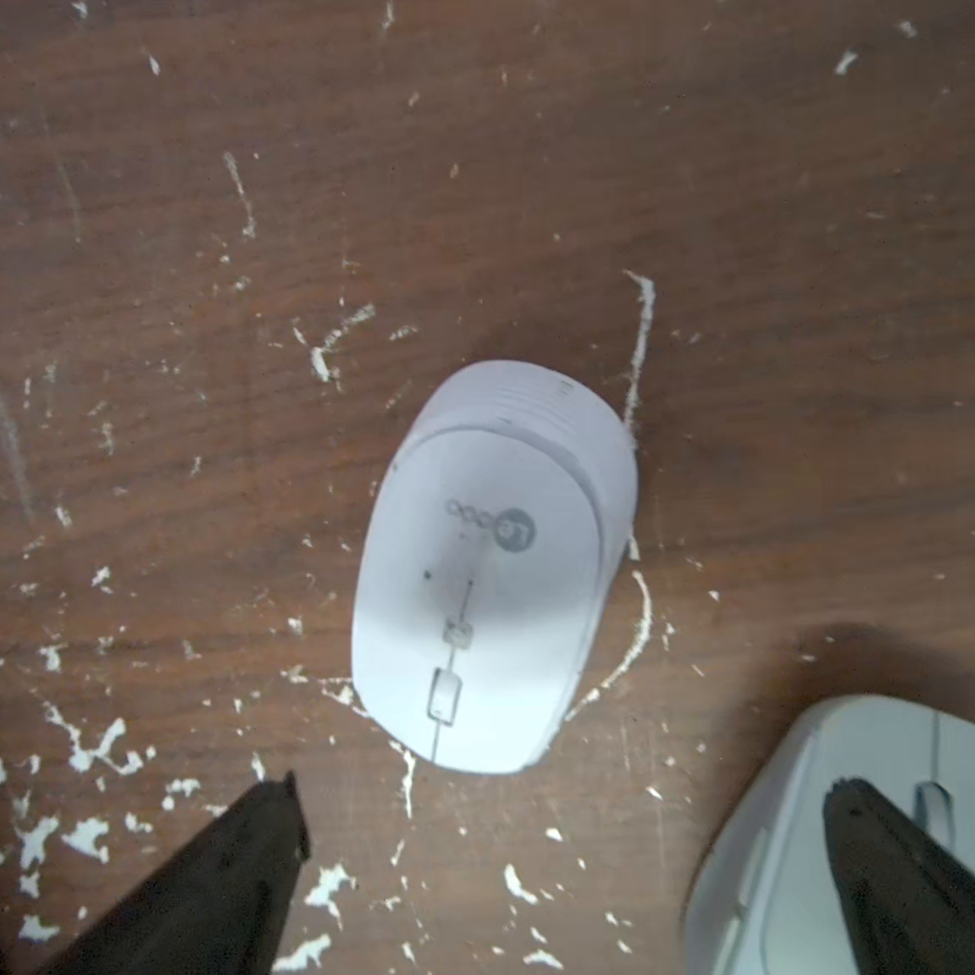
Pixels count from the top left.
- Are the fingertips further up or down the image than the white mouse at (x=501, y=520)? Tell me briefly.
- In the image, the fingertips appear further down.
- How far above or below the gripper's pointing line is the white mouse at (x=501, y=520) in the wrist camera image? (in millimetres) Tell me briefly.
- I'd say 29 mm up.
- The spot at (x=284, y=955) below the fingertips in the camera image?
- Yes.
